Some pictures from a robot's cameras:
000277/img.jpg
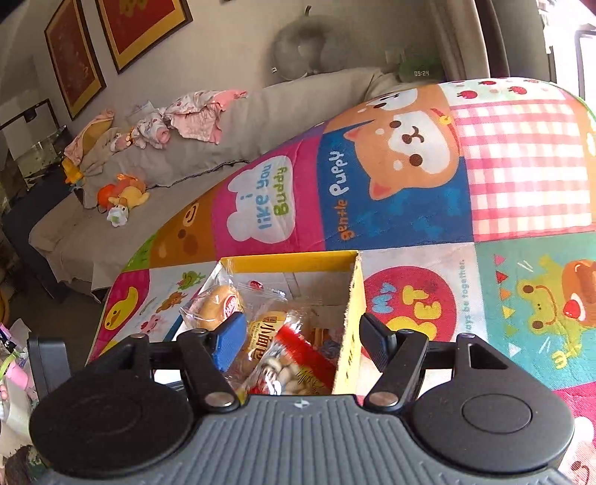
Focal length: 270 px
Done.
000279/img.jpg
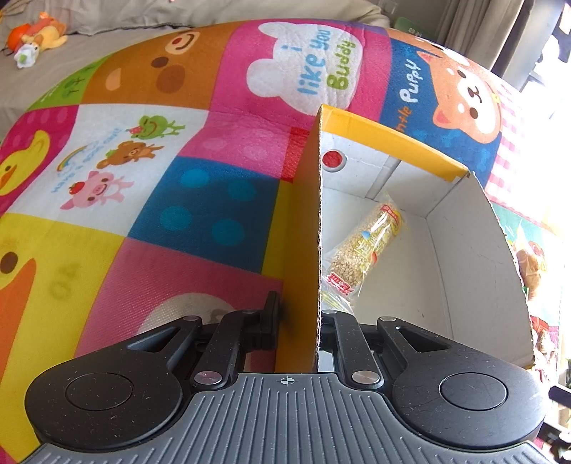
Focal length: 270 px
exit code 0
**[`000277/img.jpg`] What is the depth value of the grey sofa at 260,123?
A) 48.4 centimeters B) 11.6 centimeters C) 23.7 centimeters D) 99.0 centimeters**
D)

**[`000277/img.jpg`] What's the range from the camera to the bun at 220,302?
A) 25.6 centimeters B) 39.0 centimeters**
A)

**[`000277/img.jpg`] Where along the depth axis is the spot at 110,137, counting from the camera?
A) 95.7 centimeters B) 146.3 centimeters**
B)

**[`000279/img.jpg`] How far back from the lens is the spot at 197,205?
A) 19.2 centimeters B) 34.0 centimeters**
A)

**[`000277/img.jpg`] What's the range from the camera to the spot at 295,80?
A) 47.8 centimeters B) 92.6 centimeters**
B)

